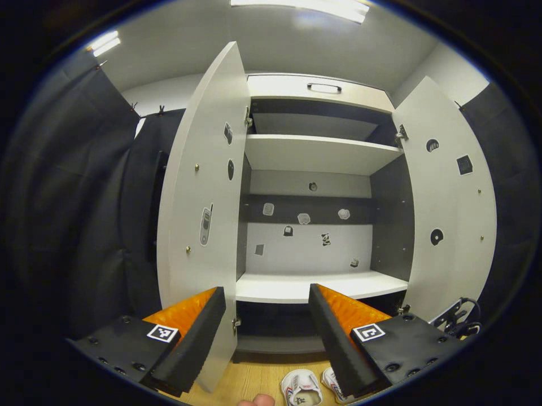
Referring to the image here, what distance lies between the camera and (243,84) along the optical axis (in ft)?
1.240

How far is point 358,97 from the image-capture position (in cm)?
47.0

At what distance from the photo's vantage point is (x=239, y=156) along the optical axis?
398 mm

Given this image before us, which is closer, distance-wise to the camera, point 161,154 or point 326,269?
point 326,269

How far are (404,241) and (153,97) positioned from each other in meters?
2.021

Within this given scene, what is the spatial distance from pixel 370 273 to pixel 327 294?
56.5 centimetres

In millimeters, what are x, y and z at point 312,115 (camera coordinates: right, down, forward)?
(153, -364, 577)

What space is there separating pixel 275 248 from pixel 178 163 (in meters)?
0.571

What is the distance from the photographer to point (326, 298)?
0.117m

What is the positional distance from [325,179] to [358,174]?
0.480ft

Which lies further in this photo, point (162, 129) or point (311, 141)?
point (162, 129)

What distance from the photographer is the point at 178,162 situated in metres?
0.144

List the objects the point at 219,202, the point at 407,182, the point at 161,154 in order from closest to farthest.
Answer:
the point at 219,202 < the point at 407,182 < the point at 161,154

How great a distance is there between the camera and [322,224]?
0.652 meters

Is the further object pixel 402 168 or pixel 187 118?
pixel 402 168

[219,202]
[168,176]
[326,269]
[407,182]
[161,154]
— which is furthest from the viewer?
[161,154]

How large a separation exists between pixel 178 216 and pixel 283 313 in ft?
2.157

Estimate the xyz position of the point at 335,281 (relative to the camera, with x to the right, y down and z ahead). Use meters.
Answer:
(0.205, 0.279, 0.493)

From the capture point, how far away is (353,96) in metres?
0.473

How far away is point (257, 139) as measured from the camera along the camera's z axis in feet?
1.528

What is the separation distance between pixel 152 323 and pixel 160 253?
0.071m

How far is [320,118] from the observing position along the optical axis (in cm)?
59.1

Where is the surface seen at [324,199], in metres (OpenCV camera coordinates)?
(0.202, -0.014, 0.654)
